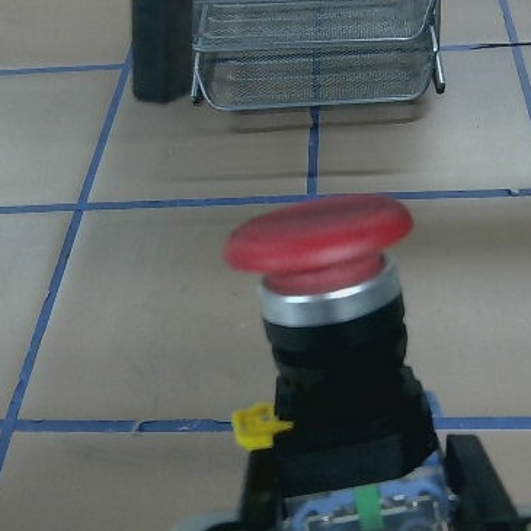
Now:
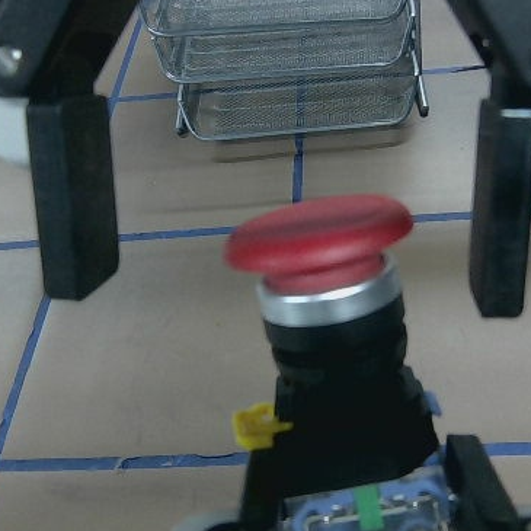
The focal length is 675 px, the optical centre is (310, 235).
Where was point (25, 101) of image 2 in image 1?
moved
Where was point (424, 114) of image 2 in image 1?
[440, 90]
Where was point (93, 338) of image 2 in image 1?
[109, 303]
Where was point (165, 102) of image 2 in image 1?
hidden
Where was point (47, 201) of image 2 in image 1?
moved
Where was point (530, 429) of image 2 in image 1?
out of view
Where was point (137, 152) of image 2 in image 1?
[152, 119]
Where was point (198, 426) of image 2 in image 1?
[214, 393]
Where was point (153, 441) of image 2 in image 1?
[169, 406]
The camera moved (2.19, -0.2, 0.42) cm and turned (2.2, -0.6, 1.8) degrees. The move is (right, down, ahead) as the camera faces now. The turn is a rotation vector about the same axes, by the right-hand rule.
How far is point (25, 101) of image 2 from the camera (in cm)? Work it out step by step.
Match in image 1: it moved, so can't triangulate
Depth by eye ≈ 11.9 cm
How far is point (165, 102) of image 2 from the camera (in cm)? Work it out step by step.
Match in image 1: hidden, so can't triangulate
Depth by eye ≈ 83.3 cm
